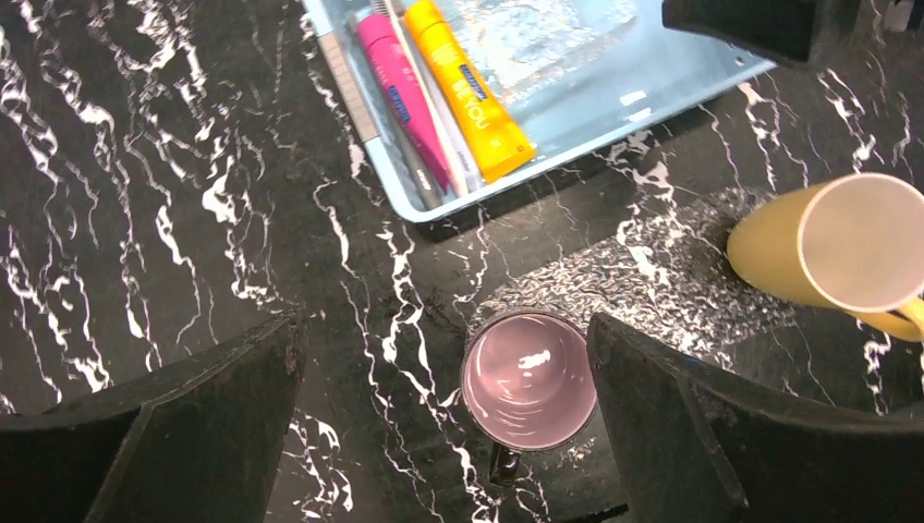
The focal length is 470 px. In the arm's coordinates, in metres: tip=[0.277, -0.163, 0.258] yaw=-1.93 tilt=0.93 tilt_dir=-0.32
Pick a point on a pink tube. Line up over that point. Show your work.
Pink tube: at (386, 57)
Going straight down, the gripper lands at: (463, 302)
Offset right in the image ~ -0.059 m
Offset up in the image ~ 0.189 m
Image right, in the arm's axes = (cos(yaw), sin(yaw)) = (cos(-1.93), sin(-1.93)) = (-0.352, -0.936)
Image up, in the arm's axes = (-sin(yaw), cos(yaw)) = (0.936, -0.352)
Move = offset right * image right + offset up * image up = -0.059 * (-0.352, -0.936) + 0.189 * (0.936, -0.352) = (0.198, -0.011) m
New position = tip + move = (0.277, -0.163) + (0.198, -0.011) = (0.475, -0.174) m
Length of the move = sqrt(0.198**2 + (-0.011)**2) = 0.198 m
Lined up before moving (within 0.02 m)? 0.198 >= 0.02, so no
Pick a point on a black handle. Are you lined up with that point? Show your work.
Black handle: at (505, 458)
Going straight down, the gripper lands at: (463, 302)
Offset right in the image ~ 0.030 m
Offset up in the image ~ -0.100 m
Image right, in the arm's axes = (cos(yaw), sin(yaw)) = (cos(-1.93), sin(-1.93)) = (-0.352, -0.936)
Image up, in the arm's axes = (-sin(yaw), cos(yaw)) = (0.936, -0.352)
Move = offset right * image right + offset up * image up = 0.030 * (-0.352, -0.936) + (-0.100) * (0.936, -0.352) = (-0.104, 0.007) m
New position = tip + move = (0.277, -0.163) + (-0.104, 0.007) = (0.173, -0.156) m
Length of the move = sqrt((-0.104)**2 + 0.007**2) = 0.104 m
Lined up (within 0.02 m)? 0.104 >= 0.02, so no
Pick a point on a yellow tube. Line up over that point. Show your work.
Yellow tube: at (498, 142)
Going straight down, the gripper lands at: (463, 302)
Offset right in the image ~ 0.028 m
Offset up in the image ~ 0.127 m
Image right, in the arm's axes = (cos(yaw), sin(yaw)) = (cos(-1.93), sin(-1.93)) = (-0.352, -0.936)
Image up, in the arm's axes = (-sin(yaw), cos(yaw)) = (0.936, -0.352)
Move = offset right * image right + offset up * image up = 0.028 * (-0.352, -0.936) + 0.127 * (0.936, -0.352) = (0.109, -0.071) m
New position = tip + move = (0.277, -0.163) + (0.109, -0.071) = (0.386, -0.234) m
Length of the move = sqrt(0.109**2 + (-0.071)**2) = 0.130 m
Lined up before moving (within 0.02 m)? 0.130 >= 0.02, so no
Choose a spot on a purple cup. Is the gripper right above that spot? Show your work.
Purple cup: at (527, 378)
Going straight down, the gripper lands at: (463, 302)
Offset right in the image ~ 0.053 m
Offset up in the image ~ -0.060 m
Image right, in the arm's axes = (cos(yaw), sin(yaw)) = (cos(-1.93), sin(-1.93)) = (-0.352, -0.936)
Image up, in the arm's axes = (-sin(yaw), cos(yaw)) = (0.936, -0.352)
Move = offset right * image right + offset up * image up = 0.053 * (-0.352, -0.936) + (-0.060) * (0.936, -0.352) = (-0.075, -0.028) m
New position = tip + move = (0.277, -0.163) + (-0.075, -0.028) = (0.202, -0.191) m
Length of the move = sqrt((-0.075)**2 + (-0.028)**2) = 0.080 m
Lined up (within 0.02 m)? 0.080 >= 0.02, so no
